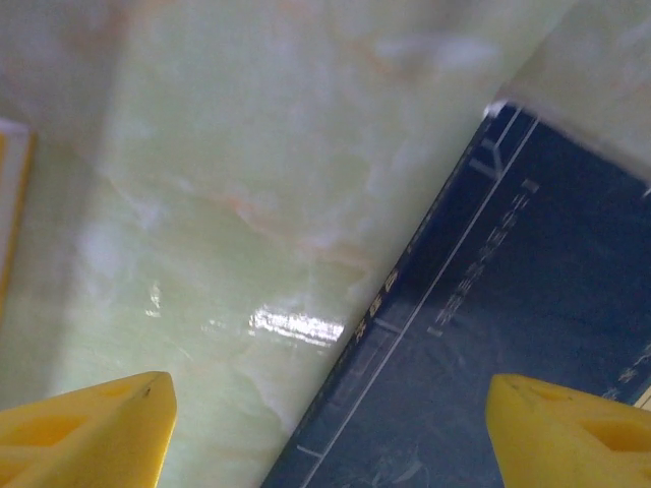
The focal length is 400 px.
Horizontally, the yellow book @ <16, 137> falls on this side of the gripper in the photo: left
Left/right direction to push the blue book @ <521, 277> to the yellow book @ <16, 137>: left.
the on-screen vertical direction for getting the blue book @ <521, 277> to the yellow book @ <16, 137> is up
